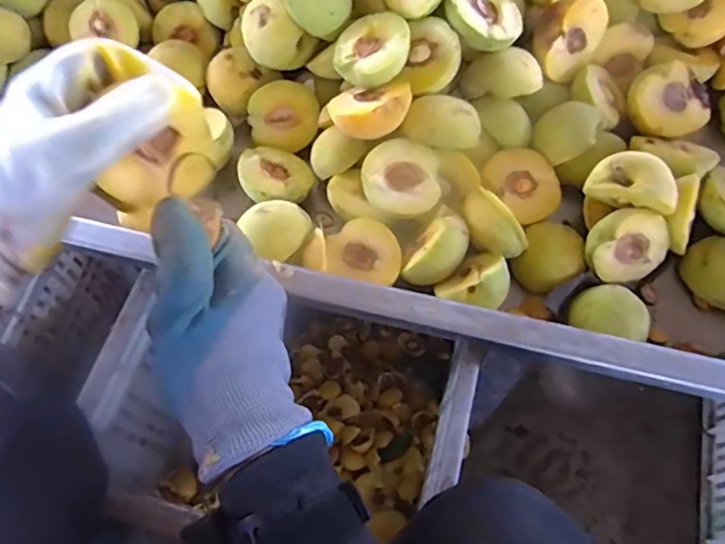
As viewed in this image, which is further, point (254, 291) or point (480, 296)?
point (480, 296)

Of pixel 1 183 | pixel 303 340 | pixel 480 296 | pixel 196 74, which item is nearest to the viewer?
pixel 1 183

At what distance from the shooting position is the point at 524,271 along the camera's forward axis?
1.421ft

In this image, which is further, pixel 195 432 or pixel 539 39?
pixel 539 39

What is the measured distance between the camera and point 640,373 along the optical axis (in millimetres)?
354

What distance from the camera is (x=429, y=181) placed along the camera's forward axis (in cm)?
42.3

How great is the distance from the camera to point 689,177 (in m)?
0.422

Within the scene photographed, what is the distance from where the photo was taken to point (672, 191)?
391mm

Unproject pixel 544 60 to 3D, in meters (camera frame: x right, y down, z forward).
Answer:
(0.144, -0.168, 0.467)

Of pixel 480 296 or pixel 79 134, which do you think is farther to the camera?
pixel 480 296

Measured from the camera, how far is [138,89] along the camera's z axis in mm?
282

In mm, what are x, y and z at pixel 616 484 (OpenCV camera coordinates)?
(346, 291, 780)

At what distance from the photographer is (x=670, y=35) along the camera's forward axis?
514mm

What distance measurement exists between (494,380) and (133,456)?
39.2 centimetres

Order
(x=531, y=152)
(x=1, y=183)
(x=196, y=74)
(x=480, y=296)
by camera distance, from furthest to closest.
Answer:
(x=196, y=74), (x=531, y=152), (x=480, y=296), (x=1, y=183)

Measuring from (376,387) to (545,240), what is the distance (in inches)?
15.19

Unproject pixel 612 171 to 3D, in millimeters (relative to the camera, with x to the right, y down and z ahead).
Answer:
(170, -68, 398)

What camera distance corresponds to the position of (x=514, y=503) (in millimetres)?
328

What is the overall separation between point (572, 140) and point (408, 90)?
0.134 metres

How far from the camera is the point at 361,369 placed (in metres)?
0.790

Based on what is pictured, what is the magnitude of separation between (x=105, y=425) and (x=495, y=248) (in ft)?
1.357

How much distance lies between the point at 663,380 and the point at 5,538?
49.9 cm

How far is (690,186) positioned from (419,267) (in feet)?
0.669
